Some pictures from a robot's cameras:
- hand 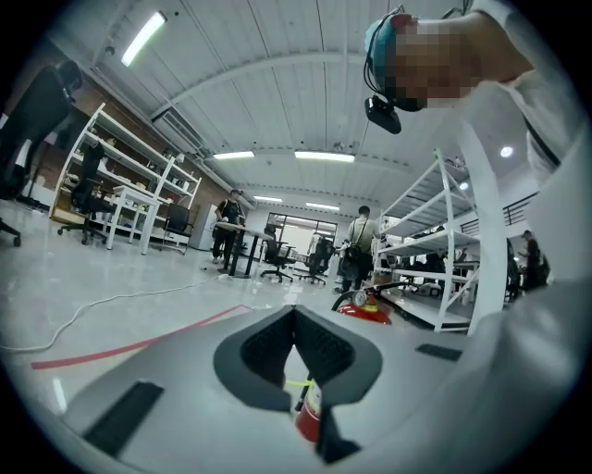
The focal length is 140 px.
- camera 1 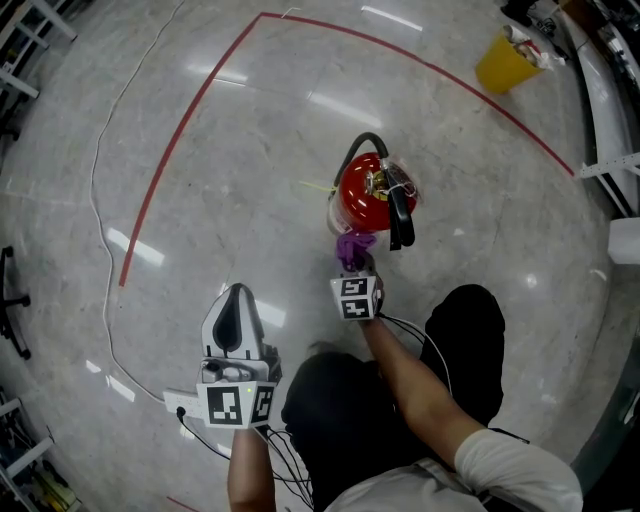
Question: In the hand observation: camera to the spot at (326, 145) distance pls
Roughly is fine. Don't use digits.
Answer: two hundred fifty-six centimetres

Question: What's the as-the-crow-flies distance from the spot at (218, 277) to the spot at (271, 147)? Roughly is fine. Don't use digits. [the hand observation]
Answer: two hundred ninety-five centimetres

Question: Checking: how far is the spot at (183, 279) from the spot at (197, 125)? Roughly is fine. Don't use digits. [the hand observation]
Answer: three hundred thirty-eight centimetres

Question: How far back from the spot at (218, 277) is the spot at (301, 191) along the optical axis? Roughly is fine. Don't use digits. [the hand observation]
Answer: three hundred seventeen centimetres

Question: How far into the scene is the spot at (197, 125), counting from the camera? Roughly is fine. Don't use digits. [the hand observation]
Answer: two hundred twenty-eight centimetres

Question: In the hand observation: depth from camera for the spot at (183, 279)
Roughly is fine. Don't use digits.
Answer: one hundred twelve centimetres

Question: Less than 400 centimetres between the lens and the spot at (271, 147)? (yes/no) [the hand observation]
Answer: yes

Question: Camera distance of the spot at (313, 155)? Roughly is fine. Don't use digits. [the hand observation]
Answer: two hundred fifty centimetres

